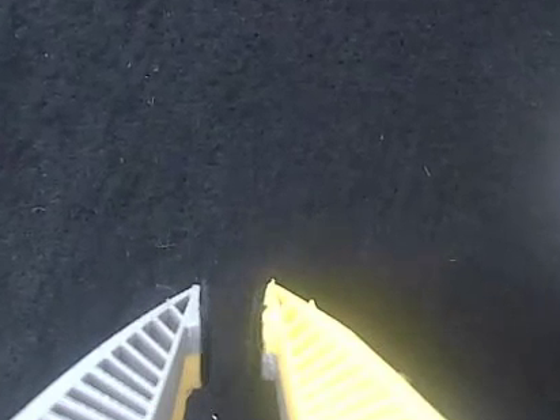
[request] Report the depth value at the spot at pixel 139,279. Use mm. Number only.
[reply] 162
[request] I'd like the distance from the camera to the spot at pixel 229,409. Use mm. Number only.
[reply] 157
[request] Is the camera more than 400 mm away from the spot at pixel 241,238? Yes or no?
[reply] No
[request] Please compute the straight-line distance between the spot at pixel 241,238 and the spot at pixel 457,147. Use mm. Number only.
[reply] 72
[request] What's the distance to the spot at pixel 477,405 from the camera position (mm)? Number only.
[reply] 168
